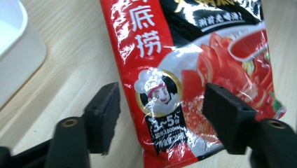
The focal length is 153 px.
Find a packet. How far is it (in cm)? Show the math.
Pixel: (196, 63)
Edge pixels: (123, 88), (268, 50)
Apparent span = √((268 - 123)² + (88 - 50)²) = 150 px
Actual span ≈ 14.1 cm
Distance = focal length × actual span / apparent span = 153 × 14.1 / 150 = 14.4 cm
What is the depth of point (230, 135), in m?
0.071
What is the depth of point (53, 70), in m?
0.154
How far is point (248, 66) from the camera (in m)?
0.139
